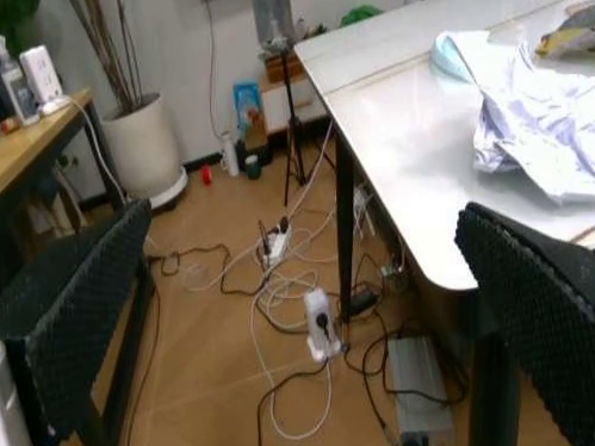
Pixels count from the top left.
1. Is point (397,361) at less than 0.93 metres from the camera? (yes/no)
no
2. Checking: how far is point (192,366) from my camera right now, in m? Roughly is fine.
1.41 metres or so.
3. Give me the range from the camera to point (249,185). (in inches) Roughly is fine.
Roughly 94 inches from the viewpoint.
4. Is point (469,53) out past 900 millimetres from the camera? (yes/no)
no
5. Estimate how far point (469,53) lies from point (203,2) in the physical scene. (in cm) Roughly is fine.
Somewhere around 234 centimetres.
